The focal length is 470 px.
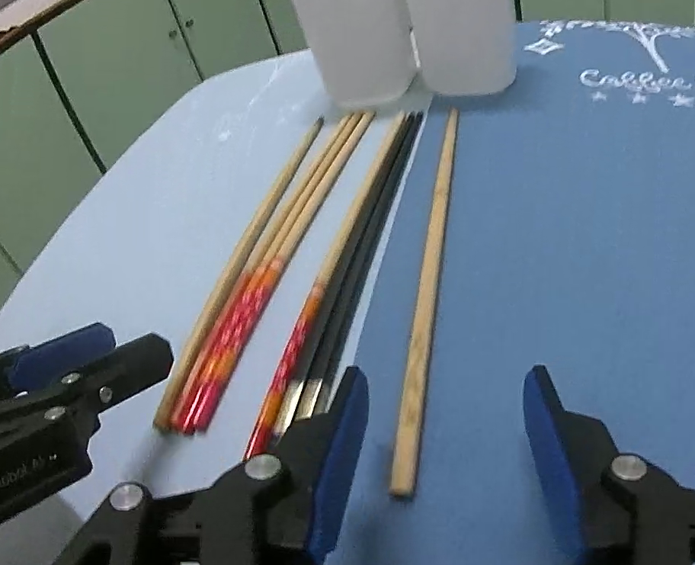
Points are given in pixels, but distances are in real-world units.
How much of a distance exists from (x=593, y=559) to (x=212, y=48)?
1840mm

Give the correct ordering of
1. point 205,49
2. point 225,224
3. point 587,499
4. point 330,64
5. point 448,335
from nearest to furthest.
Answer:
1. point 587,499
2. point 448,335
3. point 225,224
4. point 330,64
5. point 205,49

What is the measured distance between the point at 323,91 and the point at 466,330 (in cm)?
27.4

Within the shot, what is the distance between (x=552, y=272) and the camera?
0.556 ft

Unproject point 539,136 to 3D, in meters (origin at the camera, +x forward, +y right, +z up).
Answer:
(0.235, 0.104, 0.082)

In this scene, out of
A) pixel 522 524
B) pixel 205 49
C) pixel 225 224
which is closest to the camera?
pixel 522 524

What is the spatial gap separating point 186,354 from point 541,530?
0.518ft

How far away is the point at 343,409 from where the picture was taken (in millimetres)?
99

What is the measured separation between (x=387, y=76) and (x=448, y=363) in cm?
22.7

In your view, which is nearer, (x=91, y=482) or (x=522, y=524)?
(x=522, y=524)

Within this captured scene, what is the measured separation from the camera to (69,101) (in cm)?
120.2

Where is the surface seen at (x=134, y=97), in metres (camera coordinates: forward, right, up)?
(1.374, -0.748, 0.594)

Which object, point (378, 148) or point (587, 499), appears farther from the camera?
point (378, 148)

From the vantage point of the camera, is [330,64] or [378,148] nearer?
[378,148]

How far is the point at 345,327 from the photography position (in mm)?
184

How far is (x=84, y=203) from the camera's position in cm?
38.9

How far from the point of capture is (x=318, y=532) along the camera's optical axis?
0.218 ft

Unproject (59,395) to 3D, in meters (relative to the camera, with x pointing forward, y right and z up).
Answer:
(0.126, -0.094, -0.035)

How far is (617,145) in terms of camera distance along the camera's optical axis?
0.686 ft

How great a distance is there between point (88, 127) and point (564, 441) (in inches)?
62.51

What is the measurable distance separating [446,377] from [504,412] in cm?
2.4

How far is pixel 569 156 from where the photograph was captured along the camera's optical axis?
21.4cm

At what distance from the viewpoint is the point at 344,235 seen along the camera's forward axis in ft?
0.726
